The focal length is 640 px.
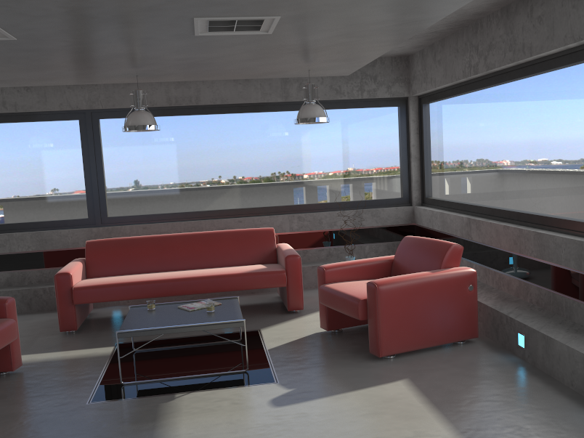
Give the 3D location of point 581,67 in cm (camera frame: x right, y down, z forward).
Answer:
(230, -121, 508)

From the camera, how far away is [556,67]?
5.34 meters

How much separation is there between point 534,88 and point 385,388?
309 cm

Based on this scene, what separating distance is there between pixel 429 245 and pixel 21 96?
17.6ft

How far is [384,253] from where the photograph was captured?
8.88m

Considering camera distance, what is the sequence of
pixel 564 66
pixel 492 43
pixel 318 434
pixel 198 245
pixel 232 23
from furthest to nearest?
pixel 198 245, pixel 492 43, pixel 564 66, pixel 232 23, pixel 318 434

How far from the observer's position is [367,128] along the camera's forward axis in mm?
8847

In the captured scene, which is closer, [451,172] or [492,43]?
[492,43]

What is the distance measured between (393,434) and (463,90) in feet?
15.0

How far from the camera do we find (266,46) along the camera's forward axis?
539 centimetres

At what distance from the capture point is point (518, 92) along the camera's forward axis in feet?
20.0

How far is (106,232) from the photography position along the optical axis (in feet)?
27.4

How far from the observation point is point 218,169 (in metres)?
8.62

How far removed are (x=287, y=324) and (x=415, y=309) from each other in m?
1.75

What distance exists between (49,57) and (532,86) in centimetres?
422

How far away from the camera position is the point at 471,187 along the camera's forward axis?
7340 millimetres

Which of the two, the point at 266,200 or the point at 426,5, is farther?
the point at 266,200

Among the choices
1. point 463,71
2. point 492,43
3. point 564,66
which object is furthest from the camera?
point 463,71

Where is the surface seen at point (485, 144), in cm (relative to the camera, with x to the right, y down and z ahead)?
(209, -81, 691)

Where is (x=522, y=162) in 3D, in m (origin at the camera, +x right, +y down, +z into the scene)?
(2.21, -0.54, 6.12)

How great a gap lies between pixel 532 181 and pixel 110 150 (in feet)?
17.2

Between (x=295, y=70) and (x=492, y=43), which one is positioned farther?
(x=295, y=70)

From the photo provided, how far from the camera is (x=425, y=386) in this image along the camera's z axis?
4.66 meters
